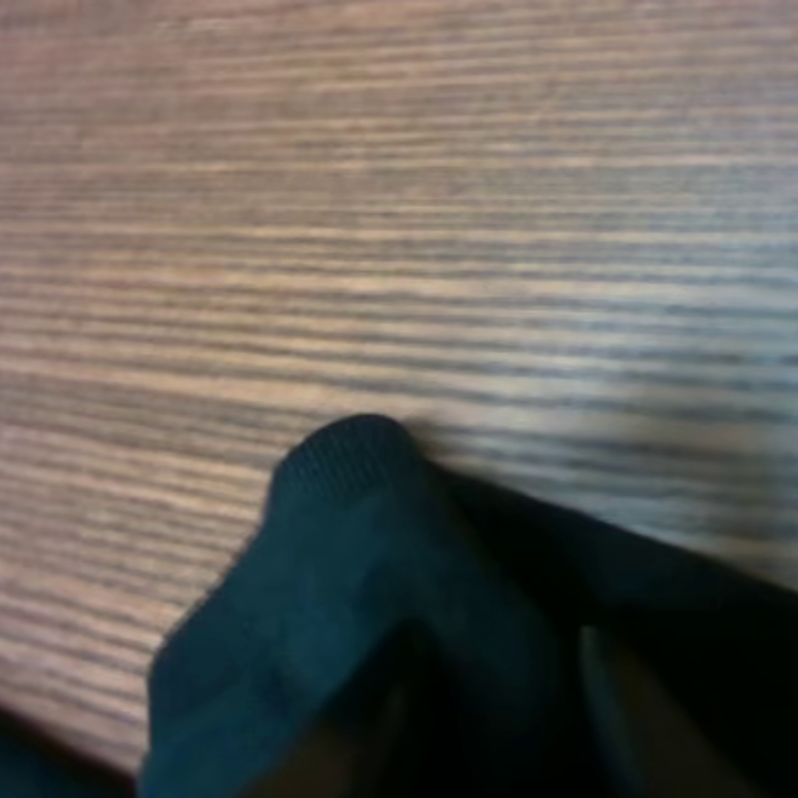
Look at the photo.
Query: What horizontal-and-vertical displacement aligns the gripper with the black garment @ 406,566, in m?
Result: The move is 0.013 m to the left and 0.009 m up.
Query: How far must I push the gripper forward so the fingertips line up with the black garment @ 406,566, in m?
Result: Around 0.009 m forward.
